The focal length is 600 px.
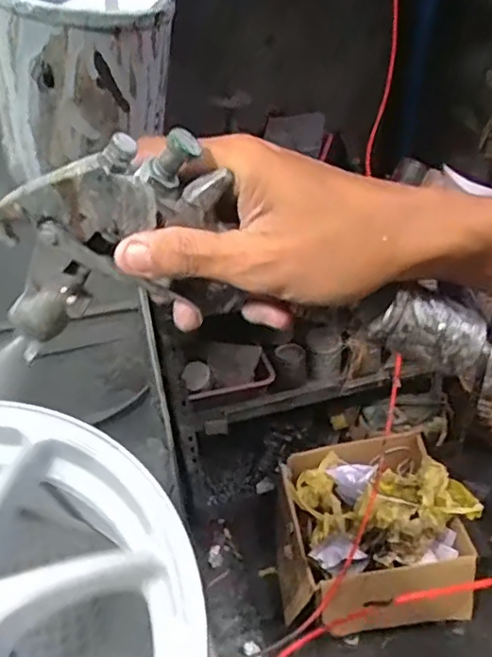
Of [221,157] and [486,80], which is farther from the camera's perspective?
[486,80]

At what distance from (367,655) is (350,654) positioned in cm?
3.7

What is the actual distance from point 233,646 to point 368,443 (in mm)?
557

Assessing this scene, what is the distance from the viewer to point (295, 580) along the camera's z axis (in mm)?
1304

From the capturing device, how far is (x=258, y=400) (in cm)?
131.7

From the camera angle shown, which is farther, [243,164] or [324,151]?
[324,151]

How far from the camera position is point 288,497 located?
1.428 metres

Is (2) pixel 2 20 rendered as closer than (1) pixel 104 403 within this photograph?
Yes

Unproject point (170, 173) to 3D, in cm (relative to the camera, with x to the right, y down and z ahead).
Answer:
(-3.2, -6.5, 25.5)

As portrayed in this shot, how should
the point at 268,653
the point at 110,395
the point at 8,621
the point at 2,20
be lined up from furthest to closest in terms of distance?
the point at 110,395 > the point at 268,653 > the point at 8,621 > the point at 2,20

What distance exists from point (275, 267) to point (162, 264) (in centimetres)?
5.0

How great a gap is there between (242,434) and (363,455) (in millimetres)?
352

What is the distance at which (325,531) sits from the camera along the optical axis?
131.8 cm

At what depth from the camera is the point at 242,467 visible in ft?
5.327

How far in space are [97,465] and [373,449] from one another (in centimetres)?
105.3

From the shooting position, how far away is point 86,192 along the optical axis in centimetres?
26.3

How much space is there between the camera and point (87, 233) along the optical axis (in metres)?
0.276

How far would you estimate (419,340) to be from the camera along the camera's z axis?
0.291 metres

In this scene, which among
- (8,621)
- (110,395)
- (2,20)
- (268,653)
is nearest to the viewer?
(2,20)

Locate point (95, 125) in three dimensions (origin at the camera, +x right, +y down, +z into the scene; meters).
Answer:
(-0.066, -0.090, 0.270)

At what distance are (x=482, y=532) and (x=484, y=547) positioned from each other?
4.1 cm

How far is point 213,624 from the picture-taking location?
138.2 cm

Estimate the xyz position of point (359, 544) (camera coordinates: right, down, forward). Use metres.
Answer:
(0.241, 0.459, 1.255)
